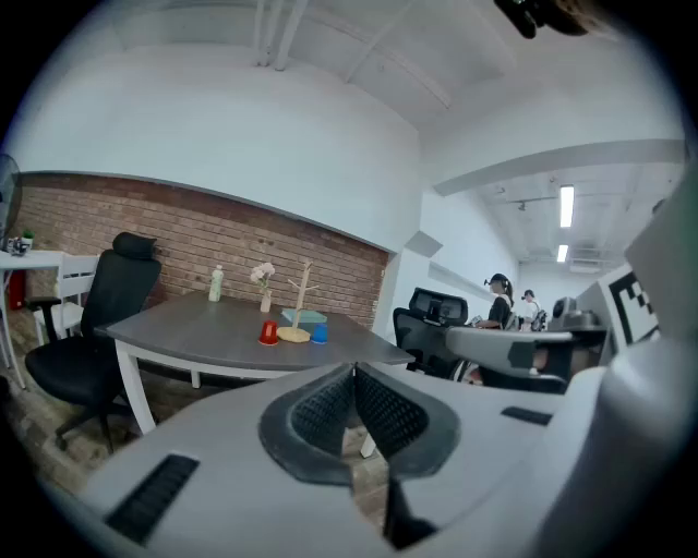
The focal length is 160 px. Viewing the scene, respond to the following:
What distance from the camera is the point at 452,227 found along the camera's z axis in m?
1.92

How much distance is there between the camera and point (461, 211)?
205.5 centimetres

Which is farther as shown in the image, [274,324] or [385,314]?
[385,314]

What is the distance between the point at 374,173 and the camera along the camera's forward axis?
4.355 ft

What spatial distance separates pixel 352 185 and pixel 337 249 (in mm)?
543

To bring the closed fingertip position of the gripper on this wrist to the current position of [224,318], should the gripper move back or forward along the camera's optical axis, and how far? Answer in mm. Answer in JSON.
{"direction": "forward", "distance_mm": 532}

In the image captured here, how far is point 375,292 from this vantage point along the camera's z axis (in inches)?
62.15

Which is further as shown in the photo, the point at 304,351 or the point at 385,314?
the point at 385,314

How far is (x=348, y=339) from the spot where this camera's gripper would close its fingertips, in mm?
769

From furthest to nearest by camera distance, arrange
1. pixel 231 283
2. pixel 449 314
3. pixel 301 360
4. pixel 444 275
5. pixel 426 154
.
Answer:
1. pixel 444 275
2. pixel 426 154
3. pixel 231 283
4. pixel 449 314
5. pixel 301 360

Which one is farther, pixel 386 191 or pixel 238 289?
pixel 386 191

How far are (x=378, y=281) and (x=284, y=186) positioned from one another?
115.2 cm

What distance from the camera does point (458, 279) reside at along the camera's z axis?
7.152 ft

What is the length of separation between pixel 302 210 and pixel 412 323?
1.04m

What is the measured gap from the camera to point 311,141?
1048 mm

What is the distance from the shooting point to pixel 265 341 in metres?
0.55

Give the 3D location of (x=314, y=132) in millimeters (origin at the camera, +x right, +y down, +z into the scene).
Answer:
(-288, -1184, 1049)

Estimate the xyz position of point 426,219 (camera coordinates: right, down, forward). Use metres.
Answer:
(0.688, -0.536, 1.355)

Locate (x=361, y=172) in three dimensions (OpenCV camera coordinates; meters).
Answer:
(0.095, -0.915, 1.267)

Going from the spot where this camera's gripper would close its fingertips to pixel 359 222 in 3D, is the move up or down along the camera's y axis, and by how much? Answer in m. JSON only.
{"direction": "up", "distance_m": 0.511}

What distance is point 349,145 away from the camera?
119.5cm

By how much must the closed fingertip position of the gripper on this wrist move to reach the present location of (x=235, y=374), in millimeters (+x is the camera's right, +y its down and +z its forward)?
(-343, 224, 270)

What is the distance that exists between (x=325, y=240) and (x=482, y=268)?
9.124ft

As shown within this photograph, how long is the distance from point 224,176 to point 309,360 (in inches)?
47.77

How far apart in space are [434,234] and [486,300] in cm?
285.0

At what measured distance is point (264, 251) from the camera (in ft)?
3.64

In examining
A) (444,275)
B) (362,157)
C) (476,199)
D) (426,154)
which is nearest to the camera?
(362,157)
